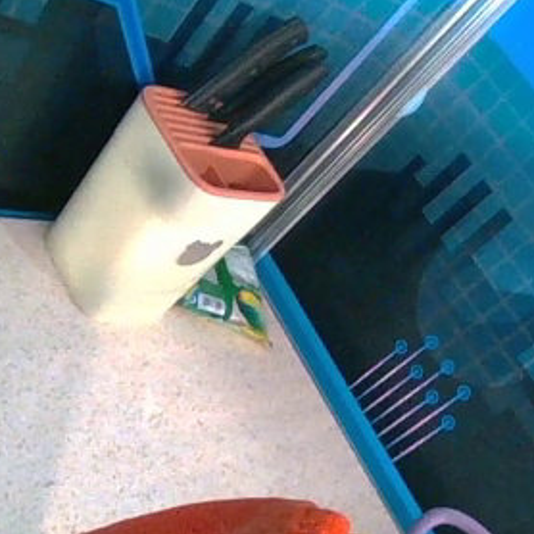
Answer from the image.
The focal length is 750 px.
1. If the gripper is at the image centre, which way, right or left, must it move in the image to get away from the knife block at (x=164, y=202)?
Right.
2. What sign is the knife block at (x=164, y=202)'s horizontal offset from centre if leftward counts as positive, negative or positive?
Positive.
